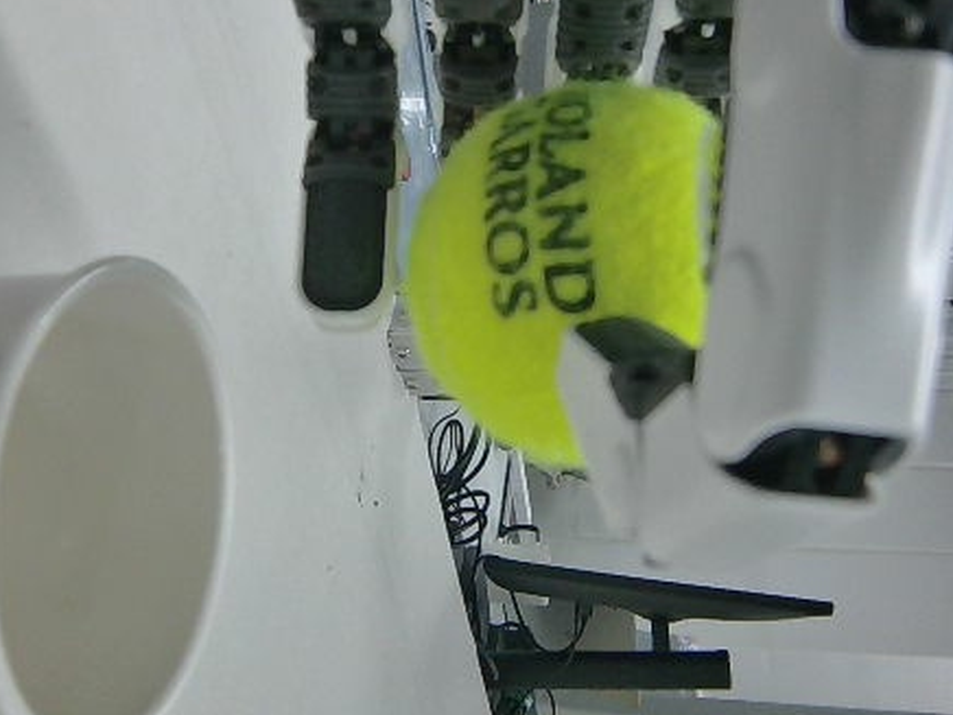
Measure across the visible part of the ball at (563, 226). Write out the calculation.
Physical size ~ 5.1 cm
Opposite edges: (537, 461), (579, 85)
Size in the image = sqrt((579 - 537)**2 + (461 - 85)**2) = 378 px
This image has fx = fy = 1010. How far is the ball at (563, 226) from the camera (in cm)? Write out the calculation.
Distance = focal length * physical size / size in the image = 1010 * 5.1 / 378 = 13.6 cm
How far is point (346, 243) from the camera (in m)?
0.15
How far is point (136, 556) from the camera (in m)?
0.24
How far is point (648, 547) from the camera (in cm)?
9.8
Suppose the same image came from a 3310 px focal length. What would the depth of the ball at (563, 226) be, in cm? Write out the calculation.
Distance = focal length * physical size / size in the image = 3310 * 5.1 / 378 = 44.7 cm
